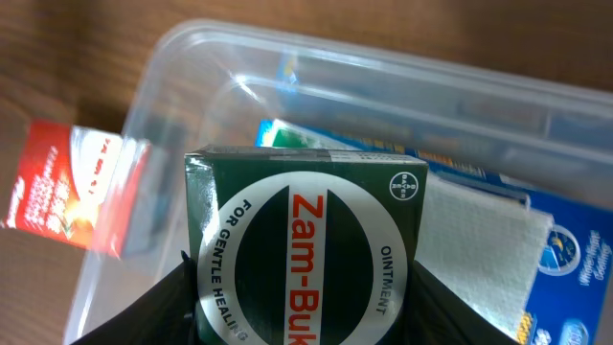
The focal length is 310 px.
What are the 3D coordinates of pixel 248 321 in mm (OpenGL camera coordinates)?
(-14, -38, -77)

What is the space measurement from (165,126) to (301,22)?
0.117m

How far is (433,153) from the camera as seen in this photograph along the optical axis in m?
0.182

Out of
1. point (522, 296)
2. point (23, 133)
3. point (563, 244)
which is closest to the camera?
point (522, 296)

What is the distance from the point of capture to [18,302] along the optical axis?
0.223 m

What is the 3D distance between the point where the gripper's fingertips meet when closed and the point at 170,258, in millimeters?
144

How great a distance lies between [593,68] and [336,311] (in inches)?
7.99

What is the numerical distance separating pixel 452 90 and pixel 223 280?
0.171m

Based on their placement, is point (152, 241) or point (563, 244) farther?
point (152, 241)

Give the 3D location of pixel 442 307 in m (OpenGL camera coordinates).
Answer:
(0.029, -0.028, -0.064)

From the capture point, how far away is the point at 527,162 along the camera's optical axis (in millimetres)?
173

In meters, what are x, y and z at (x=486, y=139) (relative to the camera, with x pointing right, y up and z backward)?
(0.105, 0.018, -0.178)

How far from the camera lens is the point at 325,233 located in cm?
7.5

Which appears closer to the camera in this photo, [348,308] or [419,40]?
[348,308]

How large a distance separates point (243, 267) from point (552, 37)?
0.699 feet

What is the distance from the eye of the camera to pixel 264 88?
0.673 ft

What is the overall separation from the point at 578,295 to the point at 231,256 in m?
0.155

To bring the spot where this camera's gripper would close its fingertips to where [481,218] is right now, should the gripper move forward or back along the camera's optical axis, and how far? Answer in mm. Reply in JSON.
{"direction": "forward", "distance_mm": 28}

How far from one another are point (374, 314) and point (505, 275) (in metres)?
0.073

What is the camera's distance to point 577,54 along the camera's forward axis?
174 mm

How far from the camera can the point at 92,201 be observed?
0.181 metres

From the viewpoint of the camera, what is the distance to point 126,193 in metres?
0.181

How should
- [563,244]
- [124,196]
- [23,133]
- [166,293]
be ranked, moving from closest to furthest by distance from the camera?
[166,293] < [563,244] < [124,196] < [23,133]

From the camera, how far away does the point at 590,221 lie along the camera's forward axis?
13.9cm

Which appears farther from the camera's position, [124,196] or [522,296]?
[124,196]

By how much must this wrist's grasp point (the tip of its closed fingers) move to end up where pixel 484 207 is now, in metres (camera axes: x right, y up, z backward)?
(0.072, 0.020, -0.029)

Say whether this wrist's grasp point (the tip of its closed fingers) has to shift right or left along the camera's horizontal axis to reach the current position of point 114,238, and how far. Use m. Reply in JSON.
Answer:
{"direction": "left", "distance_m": 0.109}
